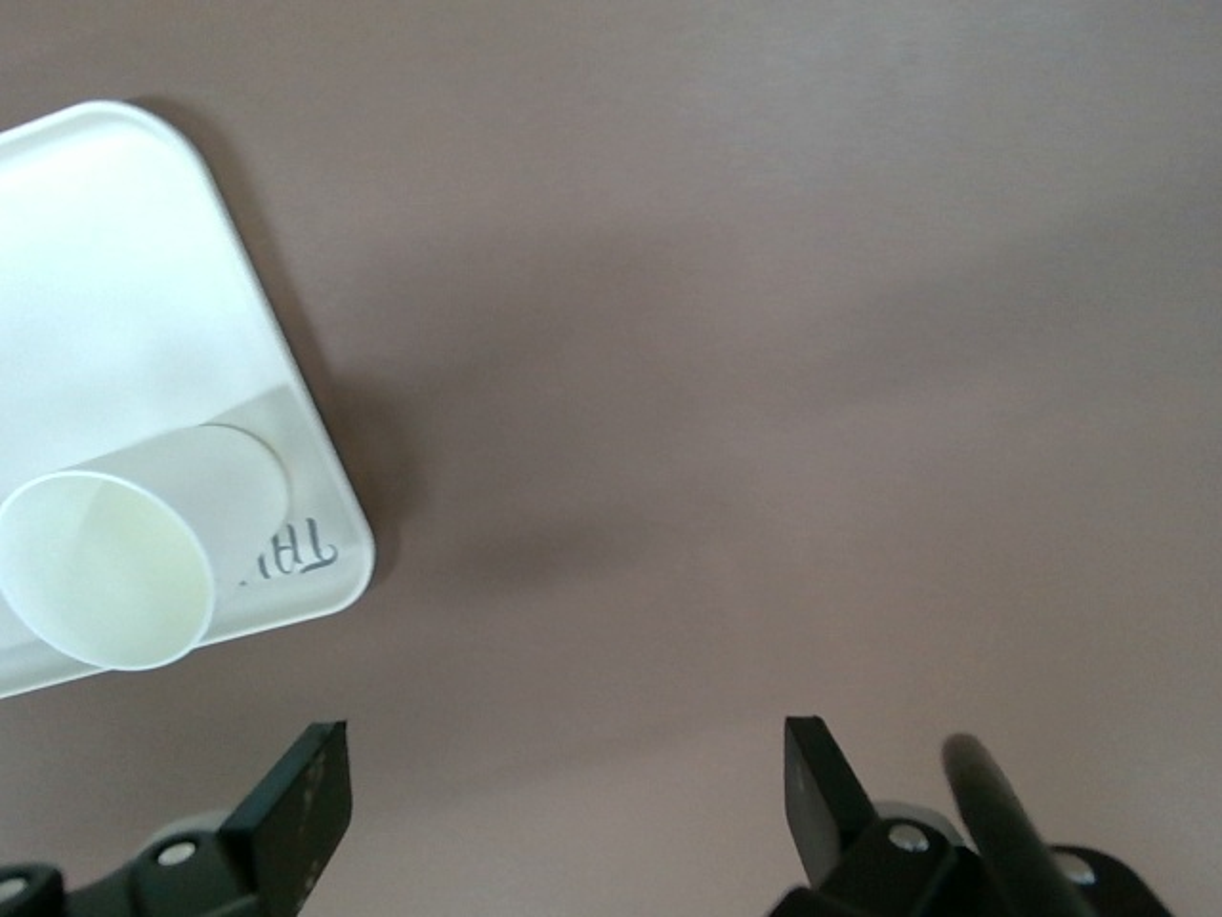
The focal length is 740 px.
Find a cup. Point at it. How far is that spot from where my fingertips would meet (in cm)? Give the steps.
Where the fingertips would meet: pixel (566, 730), depth ≈ 16.4 cm
Cup: pixel (111, 577), depth ≈ 27.6 cm
Forward = object depth - fingertip depth = 27.6 - 16.4 = 11.2 cm
Right of the fingertips ≈ -17.9 cm
Down from the fingertips ≈ -1.6 cm
Distance = sqrt(forward^2 + right^2 + down^2) = sqrt(11.2^2 + (-17.9)^2 + (-1.6)^2) = 21.2 cm
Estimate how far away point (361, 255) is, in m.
0.291
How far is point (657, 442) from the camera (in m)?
0.314
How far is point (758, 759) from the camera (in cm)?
37.0
